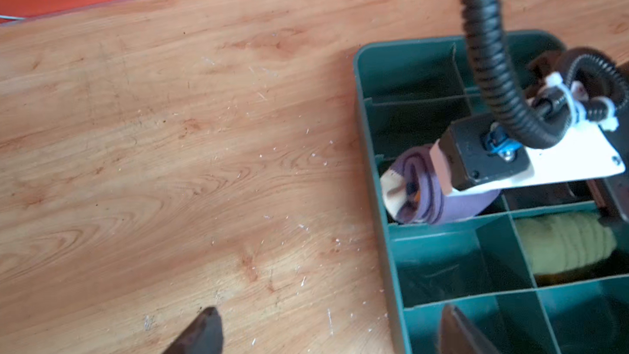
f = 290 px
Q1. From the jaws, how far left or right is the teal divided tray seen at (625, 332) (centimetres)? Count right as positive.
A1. 28.4

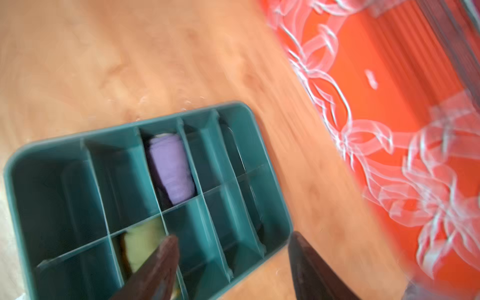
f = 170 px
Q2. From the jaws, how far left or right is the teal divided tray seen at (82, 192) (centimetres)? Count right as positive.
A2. -22.7

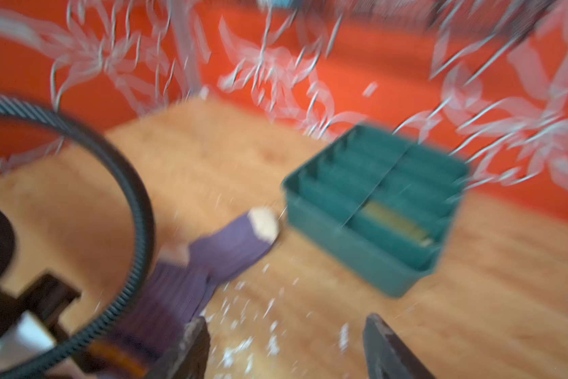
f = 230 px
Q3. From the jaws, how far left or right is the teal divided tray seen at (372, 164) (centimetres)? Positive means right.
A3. 17.9

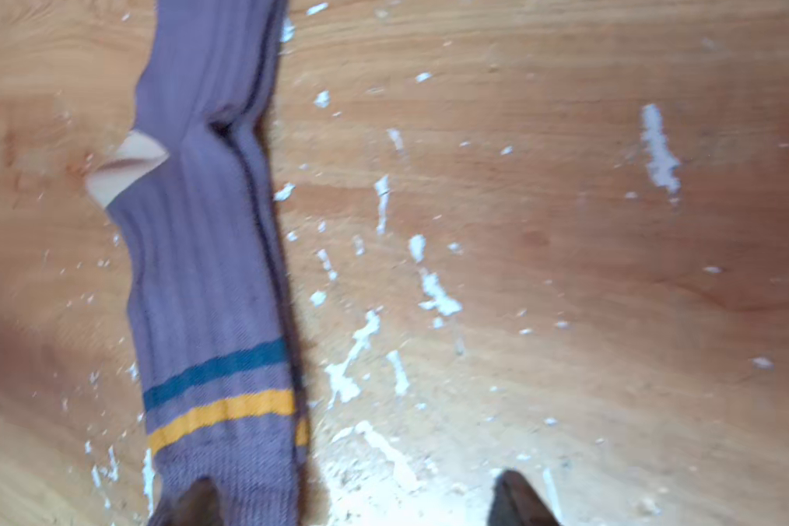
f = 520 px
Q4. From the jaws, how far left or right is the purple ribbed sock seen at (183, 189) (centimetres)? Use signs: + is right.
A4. -8.7

